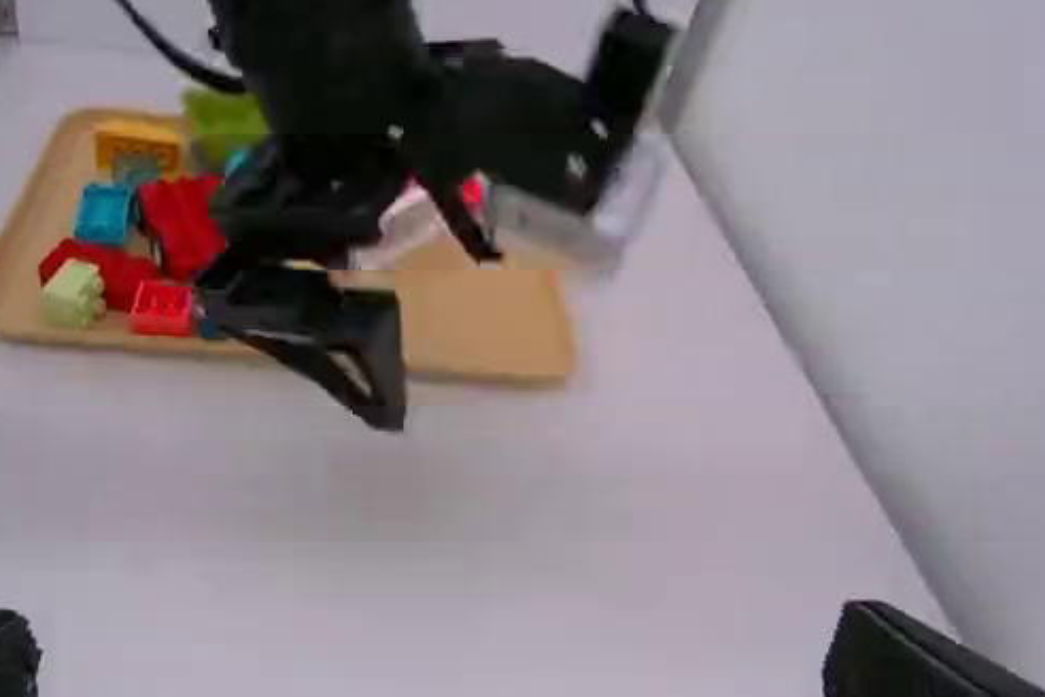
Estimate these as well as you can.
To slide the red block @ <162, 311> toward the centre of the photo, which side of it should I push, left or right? Left
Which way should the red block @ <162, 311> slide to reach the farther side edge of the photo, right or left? Right
